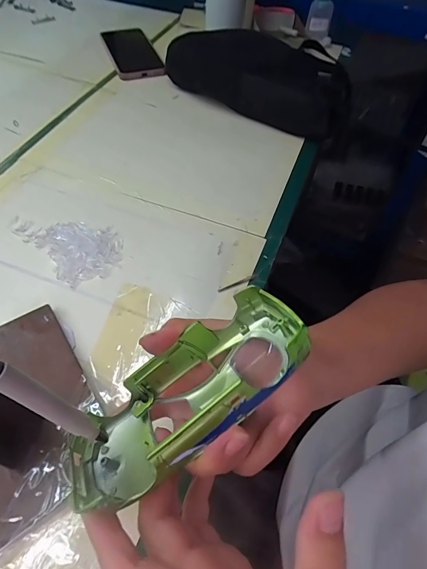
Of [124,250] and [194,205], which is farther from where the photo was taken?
[194,205]

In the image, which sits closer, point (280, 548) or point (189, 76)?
point (280, 548)

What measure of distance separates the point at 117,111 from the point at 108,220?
21.6cm

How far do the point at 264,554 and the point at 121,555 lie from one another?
13.50 inches

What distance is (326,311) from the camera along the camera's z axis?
1.09 metres

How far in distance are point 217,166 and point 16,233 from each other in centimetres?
24.7

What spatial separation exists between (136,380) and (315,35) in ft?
2.28

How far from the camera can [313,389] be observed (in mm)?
226

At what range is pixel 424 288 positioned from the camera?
334 mm

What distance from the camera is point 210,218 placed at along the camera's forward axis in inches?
15.59

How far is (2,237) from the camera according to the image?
14.42 inches

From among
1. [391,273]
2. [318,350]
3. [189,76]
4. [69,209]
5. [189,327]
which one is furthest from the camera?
[391,273]

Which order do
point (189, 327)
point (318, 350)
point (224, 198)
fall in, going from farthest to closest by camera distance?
point (224, 198) → point (318, 350) → point (189, 327)

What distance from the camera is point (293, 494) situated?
1.460 ft

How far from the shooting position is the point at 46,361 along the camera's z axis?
11.08 inches

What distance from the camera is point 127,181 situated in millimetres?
430

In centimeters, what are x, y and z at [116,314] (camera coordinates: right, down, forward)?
(-8.7, 2.7, 32.4)

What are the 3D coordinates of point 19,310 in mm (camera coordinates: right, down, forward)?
(-173, 23, 321)

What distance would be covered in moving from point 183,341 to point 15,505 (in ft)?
0.52

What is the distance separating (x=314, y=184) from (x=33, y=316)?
3.170ft

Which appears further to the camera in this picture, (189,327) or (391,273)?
(391,273)

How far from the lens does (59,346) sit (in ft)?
0.96

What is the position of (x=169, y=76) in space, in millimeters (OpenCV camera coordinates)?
(-66, -314, 544)
